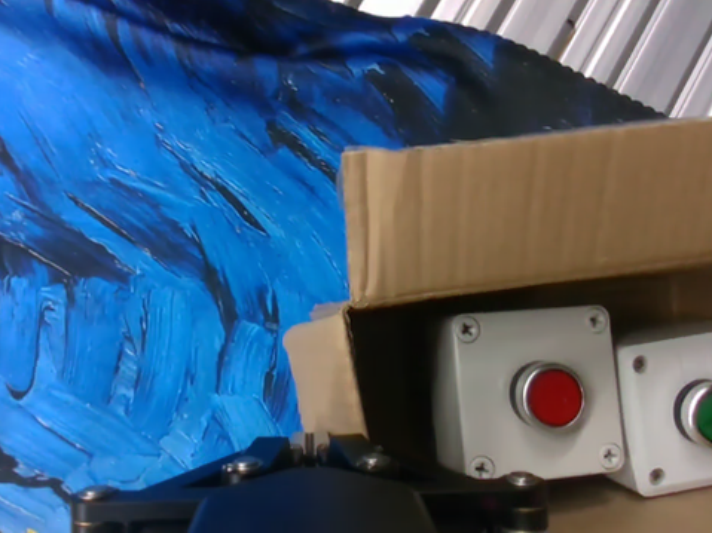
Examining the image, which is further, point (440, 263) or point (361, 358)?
point (361, 358)

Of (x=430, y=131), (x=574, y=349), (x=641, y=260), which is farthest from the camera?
(x=430, y=131)

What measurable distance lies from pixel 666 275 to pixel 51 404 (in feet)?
1.16

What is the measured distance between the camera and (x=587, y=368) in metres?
0.31

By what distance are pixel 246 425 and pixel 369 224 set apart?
0.18 meters

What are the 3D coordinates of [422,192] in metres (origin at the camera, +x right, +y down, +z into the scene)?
(0.022, -0.025, 0.224)

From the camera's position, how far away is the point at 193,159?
0.38 m

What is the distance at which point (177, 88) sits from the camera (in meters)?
0.37

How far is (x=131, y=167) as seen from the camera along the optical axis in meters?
0.37

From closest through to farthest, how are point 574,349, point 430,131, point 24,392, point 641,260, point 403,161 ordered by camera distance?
point 403,161, point 641,260, point 574,349, point 24,392, point 430,131

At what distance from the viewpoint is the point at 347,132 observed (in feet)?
1.28

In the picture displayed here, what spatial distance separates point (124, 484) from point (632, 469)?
254mm

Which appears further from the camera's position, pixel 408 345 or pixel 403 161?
pixel 408 345

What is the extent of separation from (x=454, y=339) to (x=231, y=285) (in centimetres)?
13.8

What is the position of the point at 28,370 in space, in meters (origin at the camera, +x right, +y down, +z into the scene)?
(-0.176, 0.056, 0.356)

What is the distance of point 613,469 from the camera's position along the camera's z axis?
305 millimetres

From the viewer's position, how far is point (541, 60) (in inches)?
15.93

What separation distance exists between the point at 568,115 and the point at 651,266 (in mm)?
181

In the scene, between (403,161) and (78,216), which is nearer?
(403,161)

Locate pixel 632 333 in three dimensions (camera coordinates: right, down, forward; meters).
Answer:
(0.137, 0.033, 0.343)

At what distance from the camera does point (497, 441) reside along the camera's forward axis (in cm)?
29.6

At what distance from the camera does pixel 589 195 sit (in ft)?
0.77

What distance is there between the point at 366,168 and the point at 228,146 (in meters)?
0.18
